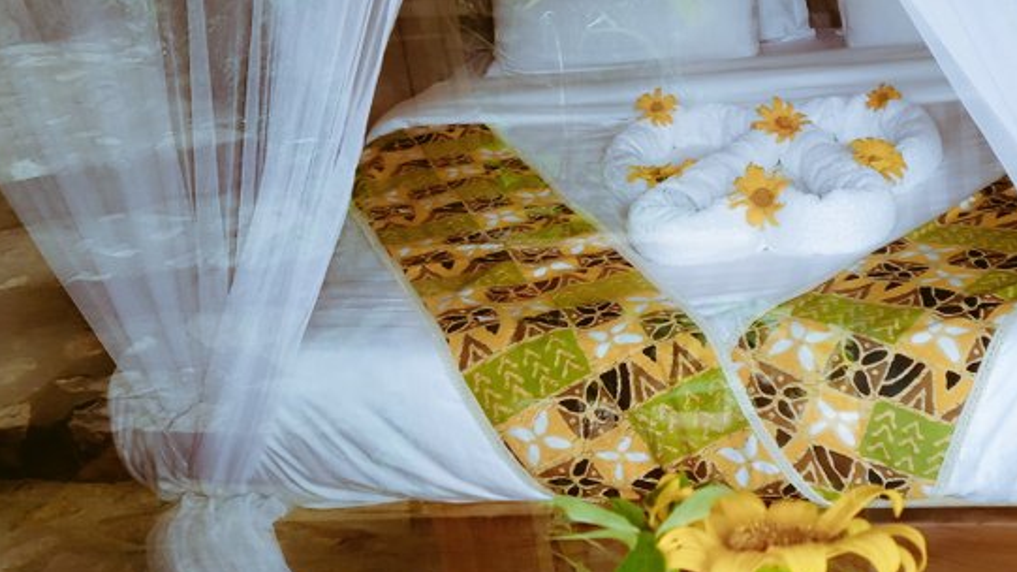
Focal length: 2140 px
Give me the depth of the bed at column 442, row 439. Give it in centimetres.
366
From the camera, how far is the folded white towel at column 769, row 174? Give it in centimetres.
398
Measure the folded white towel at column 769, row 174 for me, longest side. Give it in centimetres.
61
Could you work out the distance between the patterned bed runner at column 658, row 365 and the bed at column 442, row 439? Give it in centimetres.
39
